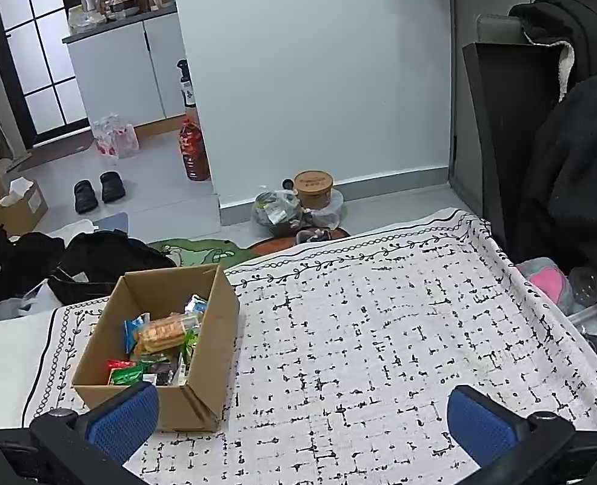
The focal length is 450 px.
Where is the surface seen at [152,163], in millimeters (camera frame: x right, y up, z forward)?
(-778, 428, 2310)

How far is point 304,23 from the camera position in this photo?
4.556ft

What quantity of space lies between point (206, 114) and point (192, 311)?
1112 millimetres

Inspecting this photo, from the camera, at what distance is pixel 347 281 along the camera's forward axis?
2.155ft

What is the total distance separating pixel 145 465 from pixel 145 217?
1534 millimetres

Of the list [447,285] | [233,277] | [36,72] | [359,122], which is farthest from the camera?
[36,72]

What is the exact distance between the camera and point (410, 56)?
1493 millimetres

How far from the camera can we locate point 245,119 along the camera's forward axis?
1562mm

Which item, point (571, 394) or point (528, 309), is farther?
point (528, 309)

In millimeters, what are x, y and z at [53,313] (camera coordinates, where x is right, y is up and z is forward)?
(-429, -117, 699)

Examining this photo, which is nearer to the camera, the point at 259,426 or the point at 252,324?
the point at 259,426

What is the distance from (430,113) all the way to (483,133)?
1.13 m

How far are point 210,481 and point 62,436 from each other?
0.42 metres

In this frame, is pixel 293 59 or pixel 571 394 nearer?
pixel 571 394

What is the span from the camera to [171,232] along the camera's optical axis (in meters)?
1.75

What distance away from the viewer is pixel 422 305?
594 mm

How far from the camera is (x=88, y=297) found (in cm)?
119.5

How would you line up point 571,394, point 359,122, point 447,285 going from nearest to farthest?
1. point 571,394
2. point 447,285
3. point 359,122

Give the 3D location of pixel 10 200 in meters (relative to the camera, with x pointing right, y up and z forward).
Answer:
(-1.365, 0.225, 1.829)

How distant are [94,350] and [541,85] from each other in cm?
73.2

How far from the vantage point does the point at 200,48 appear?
1393 millimetres

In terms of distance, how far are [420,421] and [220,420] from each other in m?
0.23

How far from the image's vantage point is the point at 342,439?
454 mm
